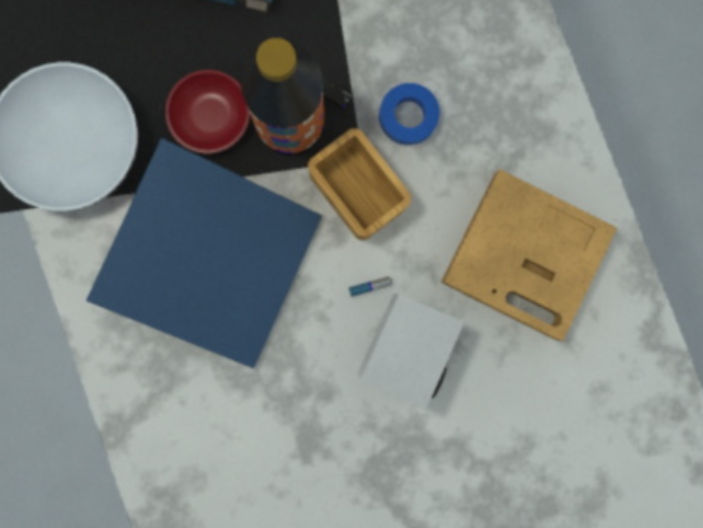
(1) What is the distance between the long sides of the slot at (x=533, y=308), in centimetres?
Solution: 1.4 cm
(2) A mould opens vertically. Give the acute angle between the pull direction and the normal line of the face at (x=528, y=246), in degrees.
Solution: 0 deg
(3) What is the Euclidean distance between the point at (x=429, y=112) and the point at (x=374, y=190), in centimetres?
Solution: 9.8 cm
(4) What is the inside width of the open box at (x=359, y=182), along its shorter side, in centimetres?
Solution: 5.0 cm
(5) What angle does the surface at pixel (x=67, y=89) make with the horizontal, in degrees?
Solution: 45 deg
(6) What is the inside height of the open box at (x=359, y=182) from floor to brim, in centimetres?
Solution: 4.4 cm
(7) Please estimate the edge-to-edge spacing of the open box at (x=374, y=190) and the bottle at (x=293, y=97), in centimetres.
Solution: 1.7 cm
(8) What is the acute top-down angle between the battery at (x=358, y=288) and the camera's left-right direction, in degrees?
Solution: 16 deg
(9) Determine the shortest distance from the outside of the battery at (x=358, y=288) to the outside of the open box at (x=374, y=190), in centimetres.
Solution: 4.2 cm
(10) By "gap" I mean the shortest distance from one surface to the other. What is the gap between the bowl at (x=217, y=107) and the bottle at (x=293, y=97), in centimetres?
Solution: 0.6 cm
